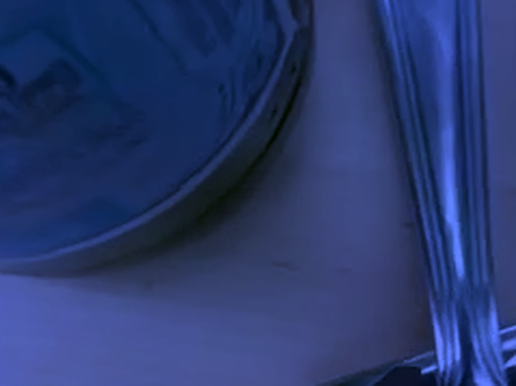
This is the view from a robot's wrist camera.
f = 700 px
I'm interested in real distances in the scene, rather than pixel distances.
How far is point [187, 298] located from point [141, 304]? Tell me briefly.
Close to 0.008 m.
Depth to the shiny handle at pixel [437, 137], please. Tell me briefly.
0.118 m or so.
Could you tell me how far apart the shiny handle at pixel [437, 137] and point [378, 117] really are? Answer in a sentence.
It's about 0.015 m.
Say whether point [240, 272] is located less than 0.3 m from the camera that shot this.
Yes.
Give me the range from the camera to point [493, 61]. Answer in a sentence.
I'd estimate 0.128 m.
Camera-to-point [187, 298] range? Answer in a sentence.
The camera is 0.131 m from point [187, 298].
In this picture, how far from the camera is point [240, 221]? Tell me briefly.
0.131 m.
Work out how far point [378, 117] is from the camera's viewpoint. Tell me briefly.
Around 0.130 m.
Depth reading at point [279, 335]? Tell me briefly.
Depth: 0.126 m.
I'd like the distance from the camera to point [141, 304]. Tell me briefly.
0.132 m, roughly.
